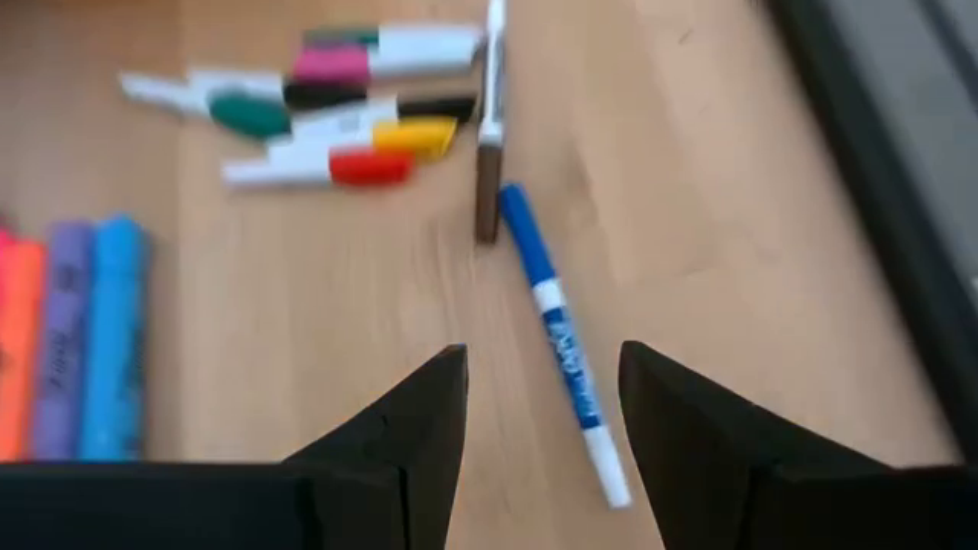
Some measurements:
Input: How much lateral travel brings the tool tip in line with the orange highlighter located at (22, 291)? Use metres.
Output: 0.204 metres to the left to line up with the orange highlighter located at (22, 291).
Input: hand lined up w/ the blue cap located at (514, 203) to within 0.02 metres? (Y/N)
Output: Y
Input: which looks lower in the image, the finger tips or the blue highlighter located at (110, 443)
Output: In the image, the blue highlighter located at (110, 443) appears lower than the finger tips.
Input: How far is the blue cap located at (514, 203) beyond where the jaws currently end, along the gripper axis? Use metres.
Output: The blue cap located at (514, 203) is 0.120 metres ahead.
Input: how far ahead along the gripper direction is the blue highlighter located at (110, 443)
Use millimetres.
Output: Looks like 53 millimetres.
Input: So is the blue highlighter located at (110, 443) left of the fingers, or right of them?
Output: The blue highlighter located at (110, 443)? left.
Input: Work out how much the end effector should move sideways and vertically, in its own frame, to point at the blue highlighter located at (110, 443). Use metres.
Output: The in-plane displacement from the gripper axis to the blue highlighter located at (110, 443) amounts to 0.155 metres to the left and 0.067 metres down.
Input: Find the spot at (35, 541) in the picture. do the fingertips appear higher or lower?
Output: The fingertips are higher in the picture.
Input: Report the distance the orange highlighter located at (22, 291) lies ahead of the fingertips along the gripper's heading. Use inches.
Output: That'd be 3.5 inches.
